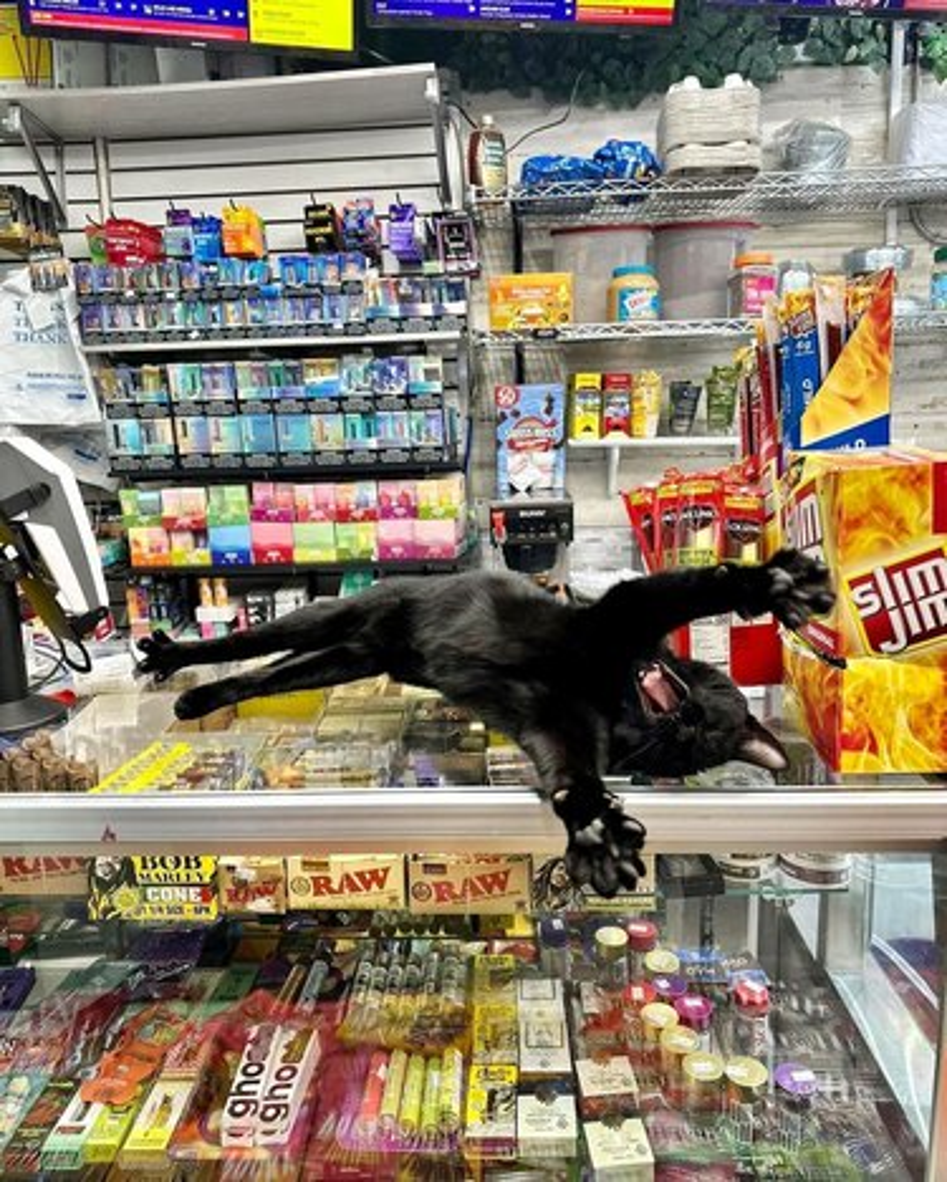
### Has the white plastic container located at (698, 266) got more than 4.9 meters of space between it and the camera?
No

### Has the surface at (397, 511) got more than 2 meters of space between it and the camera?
Yes

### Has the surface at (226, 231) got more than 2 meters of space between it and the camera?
Yes

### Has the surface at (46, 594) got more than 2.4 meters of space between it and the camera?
No

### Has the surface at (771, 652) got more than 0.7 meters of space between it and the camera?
Yes

